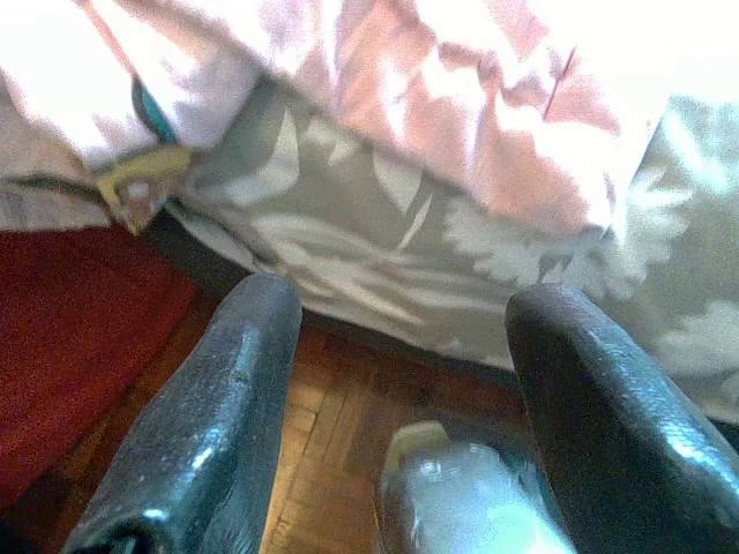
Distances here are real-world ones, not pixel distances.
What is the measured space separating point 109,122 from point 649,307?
0.932ft

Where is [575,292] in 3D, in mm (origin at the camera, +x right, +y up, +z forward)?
(40, -3, 88)

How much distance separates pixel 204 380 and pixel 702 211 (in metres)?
0.227

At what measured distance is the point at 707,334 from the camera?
0.260m

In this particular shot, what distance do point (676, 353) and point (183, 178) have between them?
0.322 metres

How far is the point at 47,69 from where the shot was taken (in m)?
0.191

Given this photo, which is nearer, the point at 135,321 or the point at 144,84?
the point at 144,84

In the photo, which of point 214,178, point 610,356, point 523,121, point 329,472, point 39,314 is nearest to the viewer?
point 610,356

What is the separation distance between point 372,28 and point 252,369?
0.180 m

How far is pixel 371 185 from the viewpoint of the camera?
0.812 feet

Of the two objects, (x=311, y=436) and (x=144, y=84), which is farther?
(x=311, y=436)

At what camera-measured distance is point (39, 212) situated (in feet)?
1.069

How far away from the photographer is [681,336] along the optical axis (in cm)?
26.6

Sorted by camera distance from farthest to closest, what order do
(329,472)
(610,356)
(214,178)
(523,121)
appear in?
(329,472) → (214,178) → (523,121) → (610,356)

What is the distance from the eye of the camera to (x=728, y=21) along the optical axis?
7.48 inches

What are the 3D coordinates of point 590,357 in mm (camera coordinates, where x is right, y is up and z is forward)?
(33, -12, 68)

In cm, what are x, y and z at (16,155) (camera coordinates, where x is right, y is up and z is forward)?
(-19.2, 6.8, 25.3)

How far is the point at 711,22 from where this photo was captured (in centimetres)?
18.9

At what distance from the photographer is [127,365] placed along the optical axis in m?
0.590

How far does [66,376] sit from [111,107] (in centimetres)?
43.5

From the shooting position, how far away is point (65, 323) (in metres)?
0.482

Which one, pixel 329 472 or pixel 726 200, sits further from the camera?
pixel 329 472
